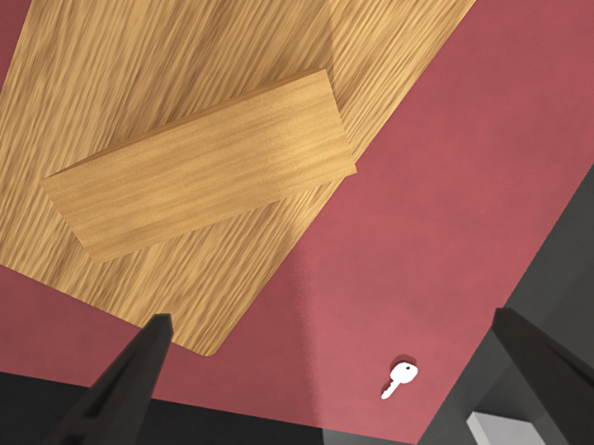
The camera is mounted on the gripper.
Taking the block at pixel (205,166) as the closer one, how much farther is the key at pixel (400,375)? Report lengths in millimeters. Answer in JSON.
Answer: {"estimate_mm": 152}
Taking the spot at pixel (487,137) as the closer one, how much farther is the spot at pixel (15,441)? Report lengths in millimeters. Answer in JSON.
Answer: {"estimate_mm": 266}
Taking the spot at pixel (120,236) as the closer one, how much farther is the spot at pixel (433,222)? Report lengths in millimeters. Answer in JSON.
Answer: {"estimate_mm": 83}
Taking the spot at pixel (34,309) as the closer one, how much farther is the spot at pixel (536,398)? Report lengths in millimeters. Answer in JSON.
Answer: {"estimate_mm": 989}
